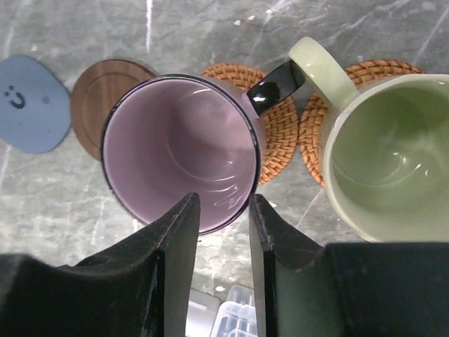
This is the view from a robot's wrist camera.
Input: After going 5 cm forward, am I still short of the woven tan round coaster seen at (x=242, y=75)? (yes/no)
Output: yes
Input: The pale green cup — how far ahead of the fingertips along the approach axis, in centimeters?
Output: Around 7.0 cm to go.
Input: How far does the hand need to go straight ahead to be even with the glossy mauve-grey ceramic mug seen at (x=185, y=133), in centimeters?
Output: Something like 8.3 cm.
Input: From the jaws, how far left or right is the pale green cup, in centimeters?
Output: Estimate: 13.5 cm right.
Input: By how much, and which way, is the glossy mauve-grey ceramic mug seen at (x=185, y=133) off to the side of the gripper, in centimeters?
Output: I'd say 3.2 cm left.
Input: The woven tan round coaster seen at (x=242, y=75) is to the right of the end effector, true? (yes/no)
Output: yes
